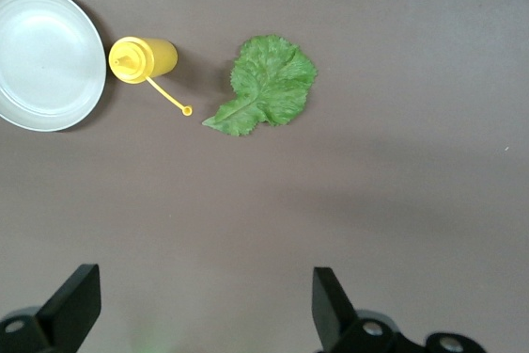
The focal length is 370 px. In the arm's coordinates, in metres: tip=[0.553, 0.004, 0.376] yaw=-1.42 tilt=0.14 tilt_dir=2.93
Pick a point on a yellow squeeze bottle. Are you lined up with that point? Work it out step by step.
Yellow squeeze bottle: at (138, 60)
Going straight down, the gripper lands at: (235, 121)
Offset right in the image ≈ -0.093 m
Offset up in the image ≈ 0.090 m
Image right, in the arm's axes = (cos(yaw), sin(yaw)) = (cos(-1.42), sin(-1.42)) = (0.150, -0.989)
Image up, in the arm's axes = (-sin(yaw), cos(yaw)) = (0.989, 0.150)
Move = offset right × image right + offset up × image up = -0.093 × (0.150, -0.989) + 0.090 × (0.989, 0.150) = (0.075, 0.105) m
New position = tip + move = (0.553, 0.004) + (0.075, 0.105) = (0.628, 0.109) m
Length of the move = √(0.075² + 0.105²) = 0.129 m
Lined up (within 0.02 m)? 0.129 ≥ 0.02, so no
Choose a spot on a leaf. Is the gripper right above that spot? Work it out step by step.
Leaf: at (273, 75)
Going straight down, the gripper lands at: (235, 121)
Offset right in the image ≈ 0.052 m
Offset up in the image ≈ 0.064 m
Image right, in the arm's axes = (cos(yaw), sin(yaw)) = (cos(-1.42), sin(-1.42)) = (0.150, -0.989)
Image up, in the arm's axes = (-sin(yaw), cos(yaw)) = (0.989, 0.150)
Move = offset right × image right + offset up × image up = 0.052 × (0.150, -0.989) + 0.064 × (0.989, 0.150) = (0.071, -0.042) m
New position = tip + move = (0.553, 0.004) + (0.071, -0.042) = (0.624, -0.038) m
Length of the move = √(0.071² + (-0.042)²) = 0.082 m
Lined up (within 0.02 m)? 0.082 ≥ 0.02, so no
